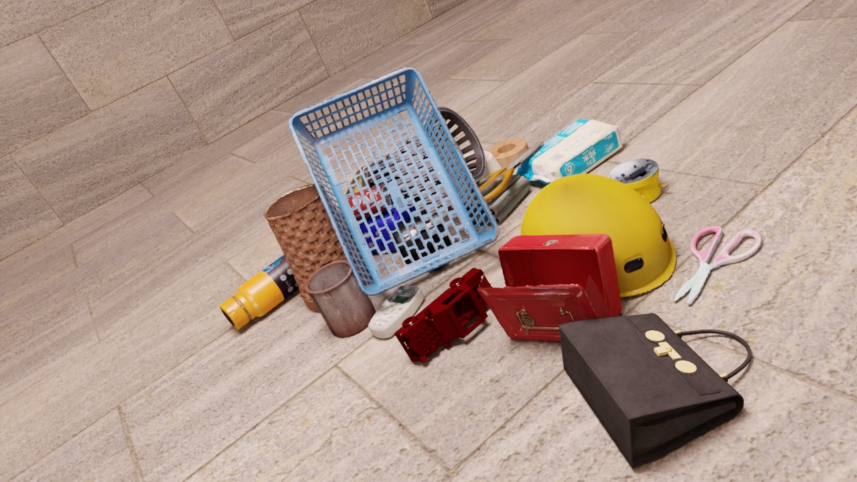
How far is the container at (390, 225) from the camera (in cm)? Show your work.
Edge pixels: (360, 222), (410, 222)
True size ≈ 10.3 cm
Size in pixels = 410 − 360 = 50 px
Focal length ≈ 610 px
Depth = focal length × true size ÷ size in pixels = 610 × 10.3 ÷ 50 = 125.7 cm
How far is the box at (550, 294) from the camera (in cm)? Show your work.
Edge pixels: (479, 288), (619, 288)
True size ≈ 19.4 cm
Size in pixels = 619 − 479 = 140 px
Depth = focal length × true size ÷ size in pixels = 610 × 19.4 ÷ 140 = 84.5 cm
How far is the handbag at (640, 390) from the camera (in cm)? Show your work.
Edge pixels: (572, 322), (665, 455)
True size ≈ 19.0 cm
Size in pixels = √((665 − 572)² + (455 − 322)²) = 162 px
Depth = focal length × true size ÷ size in pixels = 610 × 19.0 ÷ 162 = 71.5 cm
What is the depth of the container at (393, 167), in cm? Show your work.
Edge pixels: (355, 87), (436, 268)
True size ≈ 35.5 cm
Size in pixels = √((436 − 355)² + (268 − 87)²) = 198 px
Depth = focal length × true size ÷ size in pixels = 610 × 35.5 ÷ 198 = 109.4 cm
